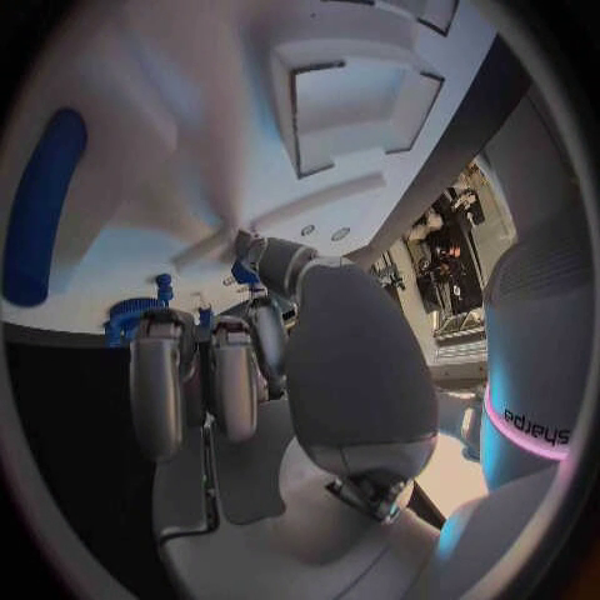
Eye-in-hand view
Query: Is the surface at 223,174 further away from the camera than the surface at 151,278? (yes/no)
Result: no
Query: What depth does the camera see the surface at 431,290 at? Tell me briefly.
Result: Maybe 203.8 centimeters.
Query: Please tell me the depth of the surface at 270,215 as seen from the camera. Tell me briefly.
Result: Around 11.8 centimeters.
